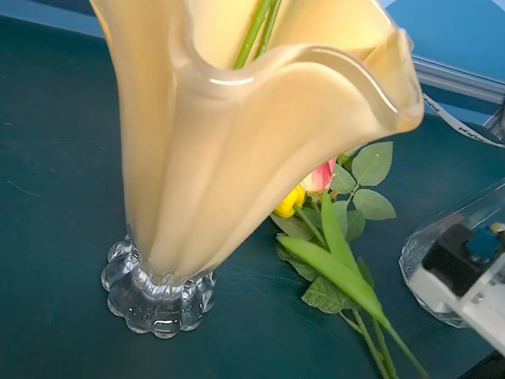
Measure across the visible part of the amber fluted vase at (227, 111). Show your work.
True size ≈ 12.4 cm
Edge pixels: (120, 124), (419, 88)
Size in pixels = √((419 - 120)² + (124 - 88)²) = 301 px
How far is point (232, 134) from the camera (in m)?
0.132
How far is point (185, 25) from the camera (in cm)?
10.2
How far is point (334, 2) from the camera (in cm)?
18.1
